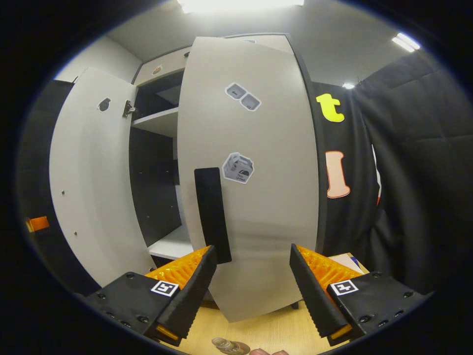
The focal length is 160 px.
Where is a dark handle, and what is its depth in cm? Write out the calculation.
Position in the image: (212, 214)
Opposite edges: (199, 217), (224, 214)
Size in pixels = √((224 − 199)² + (217 − 214)²) = 25 px
Real size ≈ 3.9 cm
Depth = focal length × real size ÷ size in pixels = 160 × 3.9 ÷ 25 = 25.0 cm
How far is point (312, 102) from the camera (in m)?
0.280
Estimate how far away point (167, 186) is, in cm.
55.5
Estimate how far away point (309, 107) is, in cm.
28.1
